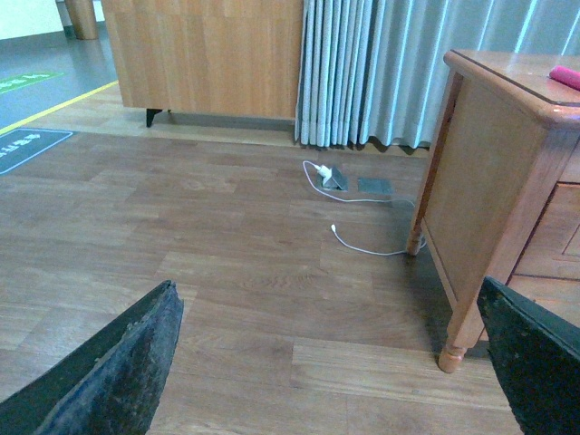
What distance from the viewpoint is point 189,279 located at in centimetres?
91.4

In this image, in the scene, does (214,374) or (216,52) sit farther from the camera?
(216,52)

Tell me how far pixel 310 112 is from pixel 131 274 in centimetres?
100.4

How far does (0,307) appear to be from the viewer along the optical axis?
0.815 meters

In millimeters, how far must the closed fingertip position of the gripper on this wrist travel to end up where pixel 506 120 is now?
532

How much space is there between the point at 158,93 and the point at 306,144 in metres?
0.757

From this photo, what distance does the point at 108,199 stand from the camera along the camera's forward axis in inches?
47.53

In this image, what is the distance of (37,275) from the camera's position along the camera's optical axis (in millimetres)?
908

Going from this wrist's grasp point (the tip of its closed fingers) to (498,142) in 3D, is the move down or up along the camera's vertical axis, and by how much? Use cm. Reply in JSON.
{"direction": "up", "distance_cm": 13.7}

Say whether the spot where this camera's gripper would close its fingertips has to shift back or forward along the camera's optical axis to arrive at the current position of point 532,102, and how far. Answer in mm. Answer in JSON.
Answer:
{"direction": "forward", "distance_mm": 317}

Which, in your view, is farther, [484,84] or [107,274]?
[107,274]

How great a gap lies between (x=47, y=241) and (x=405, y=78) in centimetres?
144.3

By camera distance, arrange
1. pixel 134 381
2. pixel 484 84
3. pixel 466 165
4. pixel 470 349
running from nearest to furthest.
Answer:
1. pixel 134 381
2. pixel 484 84
3. pixel 466 165
4. pixel 470 349

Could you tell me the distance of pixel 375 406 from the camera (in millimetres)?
641

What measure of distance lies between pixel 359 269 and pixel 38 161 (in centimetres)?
132.5

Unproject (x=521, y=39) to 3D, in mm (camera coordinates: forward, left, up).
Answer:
(1382, -893, 707)

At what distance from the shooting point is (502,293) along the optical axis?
0.089 m

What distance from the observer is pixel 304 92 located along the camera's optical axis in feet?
4.953

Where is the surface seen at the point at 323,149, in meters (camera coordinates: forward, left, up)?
(1.644, -0.154, 0.334)

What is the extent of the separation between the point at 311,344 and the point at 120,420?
0.720 meters

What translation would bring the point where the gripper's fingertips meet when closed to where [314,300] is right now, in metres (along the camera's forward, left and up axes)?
(0.765, -0.049, -0.168)

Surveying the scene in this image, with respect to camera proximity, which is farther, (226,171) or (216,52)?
(216,52)

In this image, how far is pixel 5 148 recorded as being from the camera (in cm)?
152.2

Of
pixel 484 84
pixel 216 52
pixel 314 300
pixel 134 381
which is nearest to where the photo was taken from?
pixel 134 381

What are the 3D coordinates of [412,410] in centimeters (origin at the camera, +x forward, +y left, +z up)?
(63.6, -21.8, -33.4)

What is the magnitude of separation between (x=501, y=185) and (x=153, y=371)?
55.6cm

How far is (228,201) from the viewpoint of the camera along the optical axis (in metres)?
1.232
